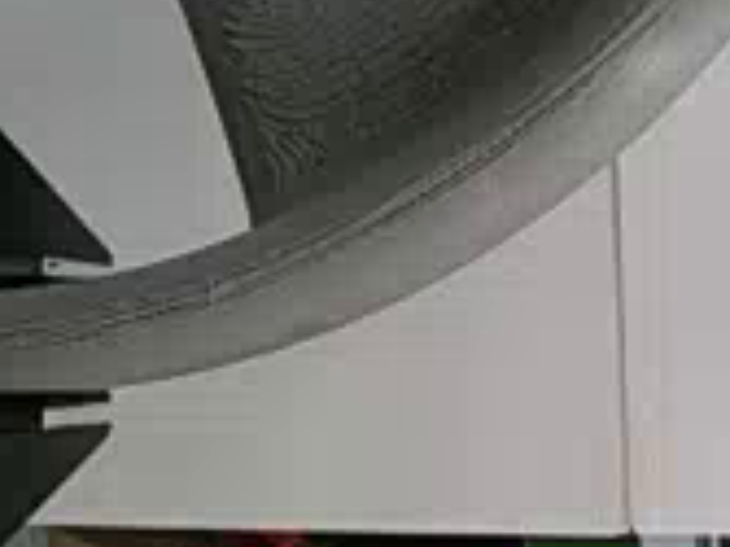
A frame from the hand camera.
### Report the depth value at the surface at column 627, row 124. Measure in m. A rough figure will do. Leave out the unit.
0.12

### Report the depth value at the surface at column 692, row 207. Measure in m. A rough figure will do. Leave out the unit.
0.32

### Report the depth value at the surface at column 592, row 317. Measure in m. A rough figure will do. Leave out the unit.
0.33

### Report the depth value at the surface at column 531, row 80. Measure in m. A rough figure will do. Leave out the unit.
0.11

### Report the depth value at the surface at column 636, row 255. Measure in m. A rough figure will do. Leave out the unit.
0.33

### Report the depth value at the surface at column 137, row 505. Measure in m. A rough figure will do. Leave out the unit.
0.40

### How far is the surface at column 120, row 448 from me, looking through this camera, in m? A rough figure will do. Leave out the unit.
0.40

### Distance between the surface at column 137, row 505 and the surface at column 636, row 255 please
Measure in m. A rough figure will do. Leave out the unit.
0.22

